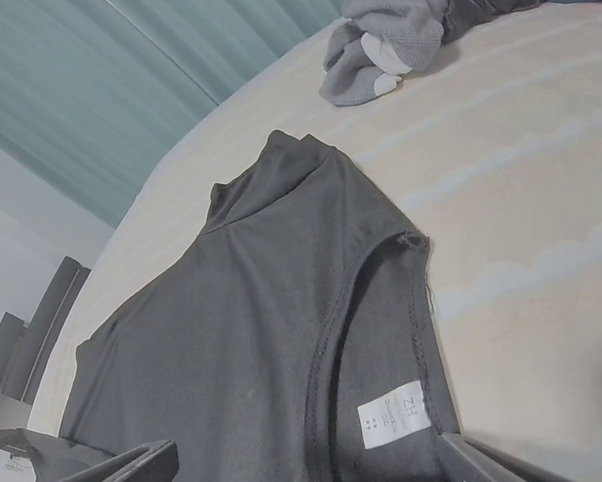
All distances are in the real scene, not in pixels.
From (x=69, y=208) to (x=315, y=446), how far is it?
10.085ft

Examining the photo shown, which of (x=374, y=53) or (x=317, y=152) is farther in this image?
(x=374, y=53)

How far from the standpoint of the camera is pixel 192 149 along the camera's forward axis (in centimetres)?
92.2

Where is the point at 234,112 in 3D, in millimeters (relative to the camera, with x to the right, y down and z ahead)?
(-199, -395, 847)

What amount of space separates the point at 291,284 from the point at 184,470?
0.477 ft

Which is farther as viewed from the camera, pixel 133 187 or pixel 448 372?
pixel 133 187

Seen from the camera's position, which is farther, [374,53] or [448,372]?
[374,53]

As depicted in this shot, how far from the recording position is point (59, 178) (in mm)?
2069

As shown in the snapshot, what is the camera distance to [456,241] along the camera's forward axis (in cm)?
13.9

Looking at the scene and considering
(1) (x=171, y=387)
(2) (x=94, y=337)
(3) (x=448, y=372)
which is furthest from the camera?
(2) (x=94, y=337)

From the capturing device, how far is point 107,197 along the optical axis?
225.5 centimetres

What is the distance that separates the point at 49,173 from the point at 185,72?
165.2 centimetres

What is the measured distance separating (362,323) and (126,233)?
948mm

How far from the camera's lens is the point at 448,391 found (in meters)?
0.094

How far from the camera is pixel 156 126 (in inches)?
67.73

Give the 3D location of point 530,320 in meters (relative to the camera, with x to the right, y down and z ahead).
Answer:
(0.094, 0.028, 0.093)

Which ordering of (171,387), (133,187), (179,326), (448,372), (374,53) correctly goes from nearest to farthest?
(448,372), (171,387), (179,326), (374,53), (133,187)

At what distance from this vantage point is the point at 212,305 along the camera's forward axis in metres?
0.233

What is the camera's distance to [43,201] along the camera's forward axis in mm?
2007

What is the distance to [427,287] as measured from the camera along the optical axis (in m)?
0.131

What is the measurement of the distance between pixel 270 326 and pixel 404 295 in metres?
0.086

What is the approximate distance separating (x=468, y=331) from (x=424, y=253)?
47 millimetres

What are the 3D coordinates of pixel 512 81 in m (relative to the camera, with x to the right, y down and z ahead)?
(0.166, -0.135, 0.189)
